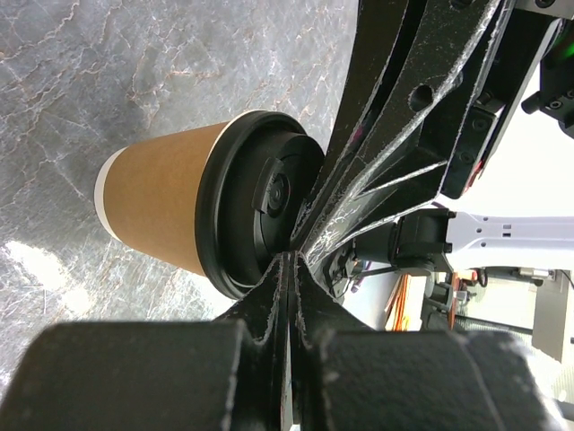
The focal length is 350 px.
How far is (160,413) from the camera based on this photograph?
0.029 m

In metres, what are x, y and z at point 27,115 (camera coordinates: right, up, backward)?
(-0.120, 0.046, -0.158)

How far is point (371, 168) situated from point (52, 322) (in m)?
0.171

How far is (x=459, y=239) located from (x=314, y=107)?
24.0 centimetres

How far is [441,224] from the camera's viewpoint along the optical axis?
1.487 ft

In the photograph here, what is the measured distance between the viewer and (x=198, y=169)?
0.449ft

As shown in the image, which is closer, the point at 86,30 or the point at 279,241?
the point at 279,241

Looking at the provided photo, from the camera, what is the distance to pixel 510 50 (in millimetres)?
134

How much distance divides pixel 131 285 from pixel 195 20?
181 millimetres

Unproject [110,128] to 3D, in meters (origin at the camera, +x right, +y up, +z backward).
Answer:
(-0.100, 0.049, -0.193)

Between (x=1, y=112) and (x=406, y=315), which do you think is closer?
(x=1, y=112)

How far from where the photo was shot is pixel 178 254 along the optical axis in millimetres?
148

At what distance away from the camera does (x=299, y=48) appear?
36.6 centimetres

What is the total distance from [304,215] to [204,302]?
0.514 feet

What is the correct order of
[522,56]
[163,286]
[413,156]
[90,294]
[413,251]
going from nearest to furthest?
1. [522,56]
2. [413,156]
3. [90,294]
4. [163,286]
5. [413,251]

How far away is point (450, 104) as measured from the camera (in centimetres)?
14.2

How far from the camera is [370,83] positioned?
137 mm

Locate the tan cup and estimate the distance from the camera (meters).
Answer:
(157, 206), 0.150 meters
